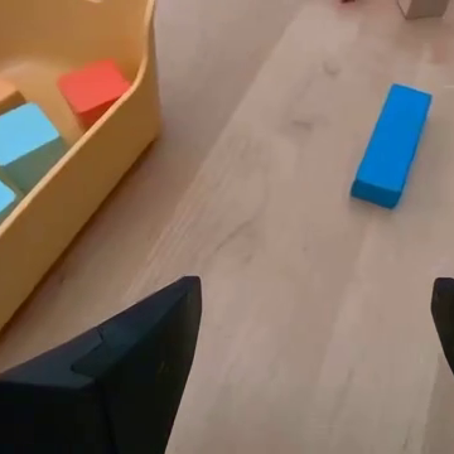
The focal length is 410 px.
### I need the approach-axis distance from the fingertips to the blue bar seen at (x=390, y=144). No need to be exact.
5 in more.

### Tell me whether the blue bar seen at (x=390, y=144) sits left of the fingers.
No.

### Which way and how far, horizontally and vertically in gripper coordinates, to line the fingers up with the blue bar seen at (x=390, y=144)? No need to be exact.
You'd move 2 in right and 1 in up.

